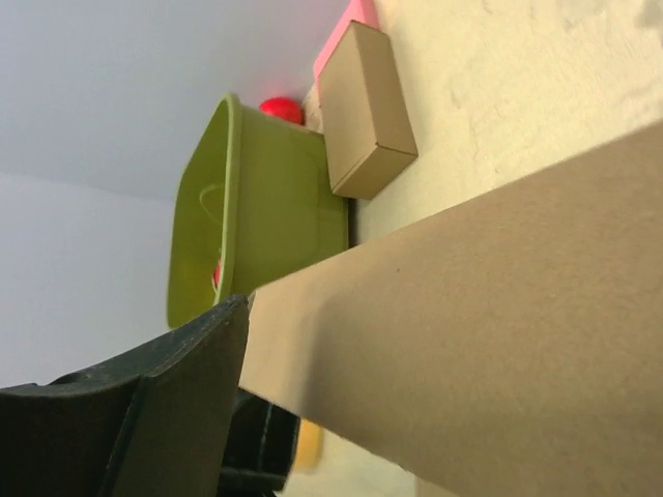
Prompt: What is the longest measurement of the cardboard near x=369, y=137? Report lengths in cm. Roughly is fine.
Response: 20

